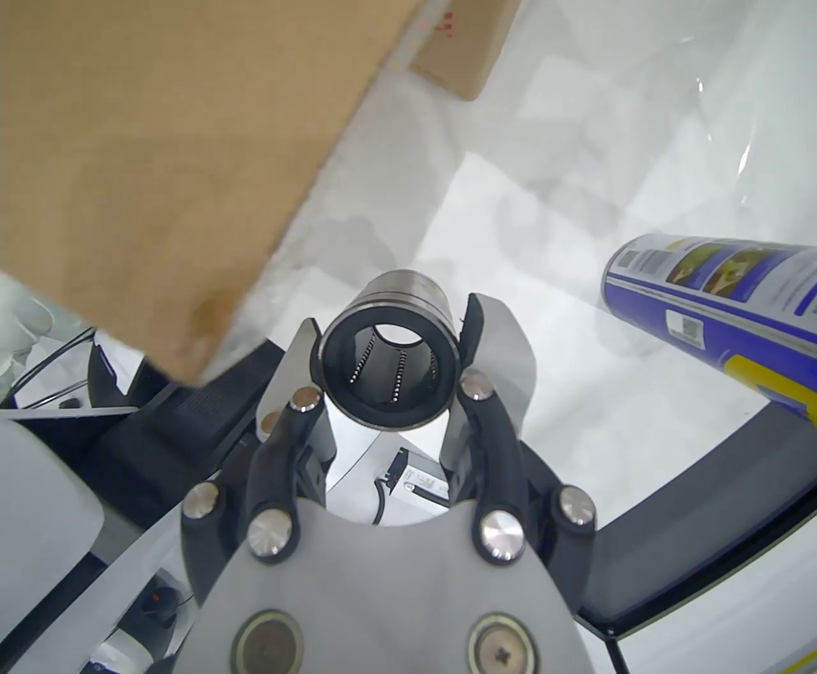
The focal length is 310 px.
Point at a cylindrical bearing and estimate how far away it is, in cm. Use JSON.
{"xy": [410, 385], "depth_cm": 11.8}
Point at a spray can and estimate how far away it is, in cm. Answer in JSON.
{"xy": [702, 314], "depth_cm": 13.1}
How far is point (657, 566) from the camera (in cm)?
50.5
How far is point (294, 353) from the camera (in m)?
0.107
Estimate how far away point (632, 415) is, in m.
0.248
